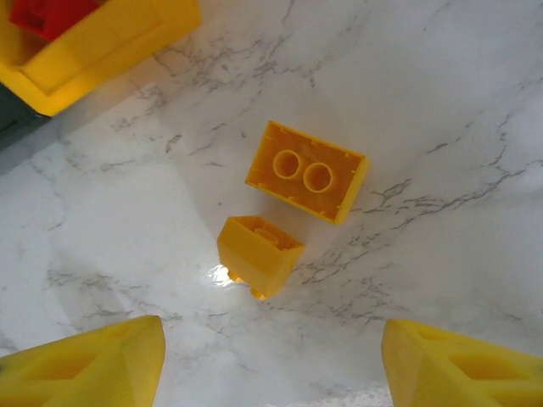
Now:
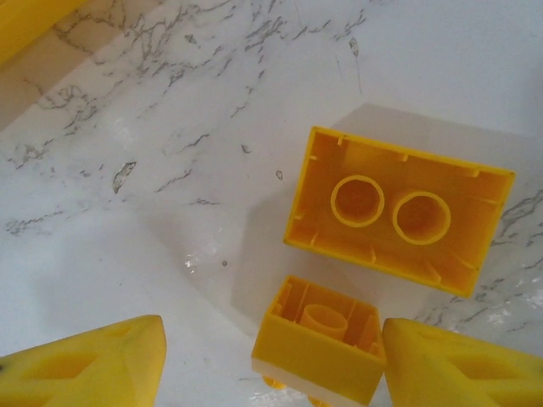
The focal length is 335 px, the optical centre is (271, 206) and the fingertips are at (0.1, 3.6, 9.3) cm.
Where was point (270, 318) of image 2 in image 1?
[229, 220]
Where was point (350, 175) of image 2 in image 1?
[285, 149]
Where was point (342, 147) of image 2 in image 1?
[283, 133]
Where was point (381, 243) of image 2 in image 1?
[297, 190]
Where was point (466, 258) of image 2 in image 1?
[339, 203]
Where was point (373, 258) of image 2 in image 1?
[289, 196]
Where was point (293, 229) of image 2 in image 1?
[251, 176]
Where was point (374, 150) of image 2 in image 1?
[299, 136]
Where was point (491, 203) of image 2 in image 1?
[352, 172]
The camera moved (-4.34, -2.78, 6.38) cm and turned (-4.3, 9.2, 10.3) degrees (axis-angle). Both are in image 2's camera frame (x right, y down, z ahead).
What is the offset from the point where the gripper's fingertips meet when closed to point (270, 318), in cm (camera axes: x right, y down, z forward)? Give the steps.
In image 1: (229, 220)
Lens distortion: small
Without the rotation = (229, 220) rotated by (4.3, -9.2, -10.3) degrees = (174, 207)
Shift in y = 207 - 318 = -111 px
Pixels from centre = 207 - 206 = 1 px
Depth = (focal length × move down - pixels from centre × move ahead) / shift = (335 × (-2.78) - 1 × 6.38) / (-111) = (-931.3 - 6.38) / (-111) = -937.68 / (-111) = 8.4 cm
Right of the camera = (x - centre x) × depth / focal length = (270 - 271) × 8.4 / 335 = 0.0 cm
Down from the camera = (y - centre y) × depth / focal length = (318 - 206) × 8.4 / 335 = 2.8 cm
From the fingertips = (right, down, depth) - fingertips = (0.0, 2.8, 8.4) - (0.1, 3.6, 9.3) = (-0.1, -0.8, -0.9) cm
Between the fingers? maybe
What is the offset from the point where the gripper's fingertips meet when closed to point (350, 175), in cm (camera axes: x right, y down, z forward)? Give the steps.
In image 1: (285, 149)
Lens distortion: small
Without the rotation = (285, 149) rotated by (4.3, -9.2, -10.3) degrees = (218, 125)
Shift in x = 218 - 350 = -132 px
Pixels from centre = 218 - 271 = -53 px
Depth = (focal length × move right - pixels from centre × move ahead) / shift = (335 × (-4.34) - (-53) × 6.38) / (-132) = (-1453.9 - (-338.14)) / (-132) = -1115.76 / (-132) = 8.5 cm
Right of the camera = (x - centre x) × depth / focal length = (350 - 271) × 8.5 / 335 = 2.0 cm
Down from the camera = (y - centre y) × depth / focal length = (175 - 206) × 8.5 / 335 = -0.8 cm
From the fingertips = (right, down, depth) - fingertips = (2.0, -0.8, 8.5) - (0.1, 3.6, 9.3) = (1.9, -4.4, -0.8) cm
Between the fingers? no
